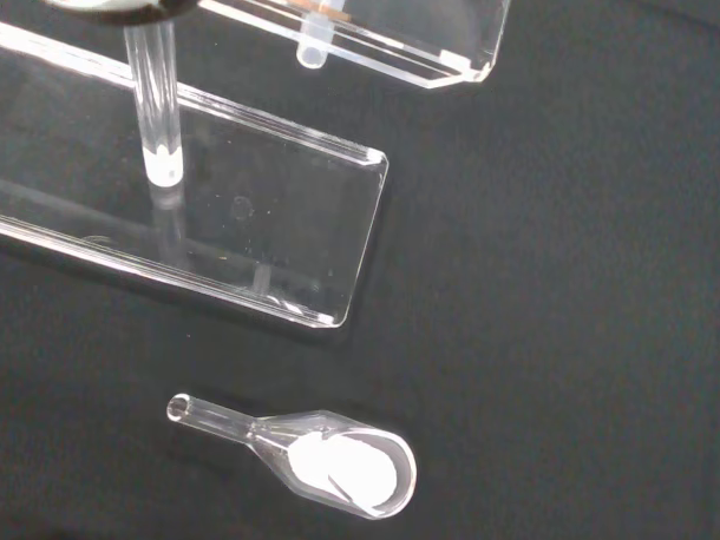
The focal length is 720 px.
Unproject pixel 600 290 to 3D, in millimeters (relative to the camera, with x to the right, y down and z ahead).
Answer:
(123, 11, 368)

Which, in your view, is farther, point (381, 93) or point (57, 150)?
point (381, 93)

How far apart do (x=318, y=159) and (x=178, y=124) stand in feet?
0.273

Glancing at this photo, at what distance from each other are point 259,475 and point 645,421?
186 mm

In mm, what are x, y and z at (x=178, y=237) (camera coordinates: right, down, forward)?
(-83, -15, 331)

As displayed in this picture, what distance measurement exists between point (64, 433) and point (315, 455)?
0.102 metres

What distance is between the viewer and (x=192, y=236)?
0.333 metres

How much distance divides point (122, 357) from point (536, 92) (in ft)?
0.850

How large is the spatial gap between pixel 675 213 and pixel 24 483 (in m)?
0.341

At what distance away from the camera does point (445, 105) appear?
0.387 m

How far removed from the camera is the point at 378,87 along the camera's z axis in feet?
1.253

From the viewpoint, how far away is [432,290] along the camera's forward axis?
0.349 metres

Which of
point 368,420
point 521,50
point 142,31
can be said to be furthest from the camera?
point 521,50

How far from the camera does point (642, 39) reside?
432mm

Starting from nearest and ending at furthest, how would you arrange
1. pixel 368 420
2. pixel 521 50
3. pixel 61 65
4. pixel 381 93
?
pixel 368 420
pixel 61 65
pixel 381 93
pixel 521 50

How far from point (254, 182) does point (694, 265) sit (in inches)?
9.28

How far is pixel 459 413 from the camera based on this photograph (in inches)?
13.05

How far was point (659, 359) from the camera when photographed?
362 mm

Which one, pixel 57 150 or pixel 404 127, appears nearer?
pixel 57 150

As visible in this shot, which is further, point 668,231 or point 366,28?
point 668,231

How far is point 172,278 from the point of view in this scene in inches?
12.77

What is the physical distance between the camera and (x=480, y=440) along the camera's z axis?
1.080 feet

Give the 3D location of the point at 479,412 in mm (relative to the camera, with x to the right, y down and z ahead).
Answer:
(55, 66, 334)
